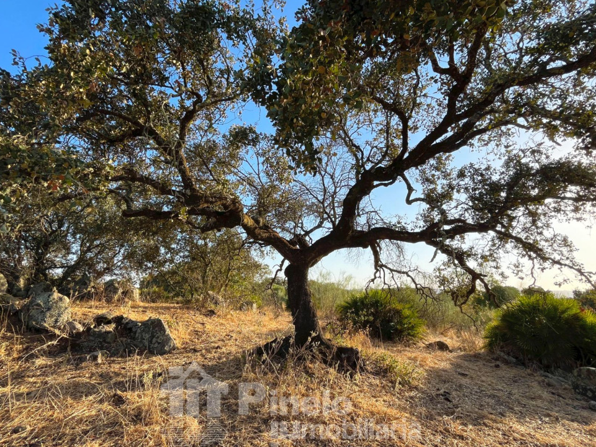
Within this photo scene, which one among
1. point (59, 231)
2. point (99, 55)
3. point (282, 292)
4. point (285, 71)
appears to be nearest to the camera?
point (285, 71)

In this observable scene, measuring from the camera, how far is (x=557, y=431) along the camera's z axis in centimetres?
365

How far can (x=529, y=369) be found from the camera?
249 inches

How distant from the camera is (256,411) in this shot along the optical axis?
3.18m

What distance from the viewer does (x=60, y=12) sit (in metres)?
3.69

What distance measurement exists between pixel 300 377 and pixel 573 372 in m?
5.32

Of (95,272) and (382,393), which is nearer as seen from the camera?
(382,393)

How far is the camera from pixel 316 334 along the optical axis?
4998 mm

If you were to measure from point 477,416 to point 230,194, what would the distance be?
4630mm

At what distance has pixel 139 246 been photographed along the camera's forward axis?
8665mm

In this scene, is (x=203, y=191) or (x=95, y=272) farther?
(x=95, y=272)

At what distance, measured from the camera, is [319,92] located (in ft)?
8.51

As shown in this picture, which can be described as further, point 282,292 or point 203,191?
point 282,292

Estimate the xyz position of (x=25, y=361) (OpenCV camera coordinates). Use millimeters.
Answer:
(-3751, 1898, 3975)

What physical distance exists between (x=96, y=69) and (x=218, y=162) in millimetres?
3193

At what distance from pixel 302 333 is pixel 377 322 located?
147 inches

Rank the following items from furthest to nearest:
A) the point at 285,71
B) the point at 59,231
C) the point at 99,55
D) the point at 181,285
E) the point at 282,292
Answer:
1. the point at 282,292
2. the point at 181,285
3. the point at 59,231
4. the point at 99,55
5. the point at 285,71

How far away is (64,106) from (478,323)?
1247 cm

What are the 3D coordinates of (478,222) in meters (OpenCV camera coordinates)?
(2.87, -0.01, 4.81)

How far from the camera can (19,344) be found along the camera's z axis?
4357 millimetres

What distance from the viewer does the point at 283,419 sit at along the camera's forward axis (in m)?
3.05

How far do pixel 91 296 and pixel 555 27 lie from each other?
10207mm

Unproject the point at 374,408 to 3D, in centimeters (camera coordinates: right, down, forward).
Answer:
(87, 214, 346)
